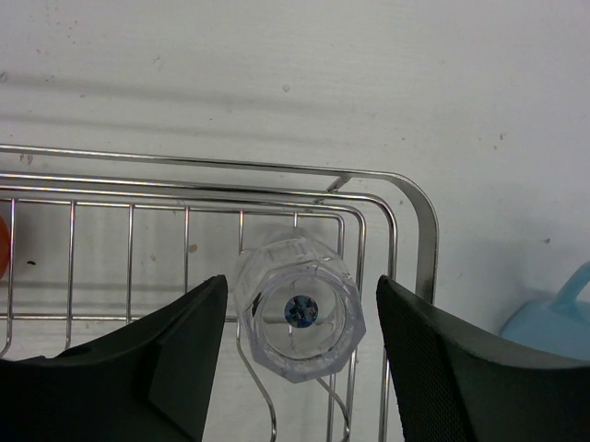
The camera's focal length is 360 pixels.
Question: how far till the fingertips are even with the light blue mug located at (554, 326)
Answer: Still 0.011 metres.

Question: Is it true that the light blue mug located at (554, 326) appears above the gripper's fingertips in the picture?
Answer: No.

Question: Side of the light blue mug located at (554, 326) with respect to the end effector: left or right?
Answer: It's right for the light blue mug located at (554, 326).

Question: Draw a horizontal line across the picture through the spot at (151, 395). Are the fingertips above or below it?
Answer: In the picture, the fingertips are above the spot at (151, 395).

